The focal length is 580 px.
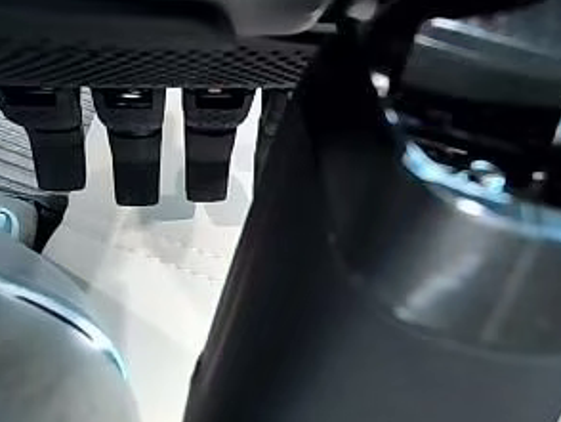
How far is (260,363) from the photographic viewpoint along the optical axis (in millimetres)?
68

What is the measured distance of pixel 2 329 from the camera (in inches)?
4.14

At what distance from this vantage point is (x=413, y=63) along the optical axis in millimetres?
59

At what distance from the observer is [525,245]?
5.4cm

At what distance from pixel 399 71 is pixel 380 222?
0.053 ft

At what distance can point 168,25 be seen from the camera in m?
0.061

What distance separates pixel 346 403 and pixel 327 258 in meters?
0.015

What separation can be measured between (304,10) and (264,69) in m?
0.021

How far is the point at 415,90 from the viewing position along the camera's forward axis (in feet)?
0.200

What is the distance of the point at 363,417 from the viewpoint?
6.2 cm

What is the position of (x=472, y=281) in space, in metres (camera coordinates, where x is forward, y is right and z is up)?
(0.055, 0.017, -0.006)

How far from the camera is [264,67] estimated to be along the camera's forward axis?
3.20 inches

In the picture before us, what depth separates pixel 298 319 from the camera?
63mm

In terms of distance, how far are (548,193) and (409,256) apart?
18 millimetres

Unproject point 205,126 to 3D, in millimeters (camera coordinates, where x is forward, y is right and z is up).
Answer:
(144, -19, 21)

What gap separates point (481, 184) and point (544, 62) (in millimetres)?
14

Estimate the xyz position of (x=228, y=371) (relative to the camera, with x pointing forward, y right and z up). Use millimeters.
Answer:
(73, -7, -19)
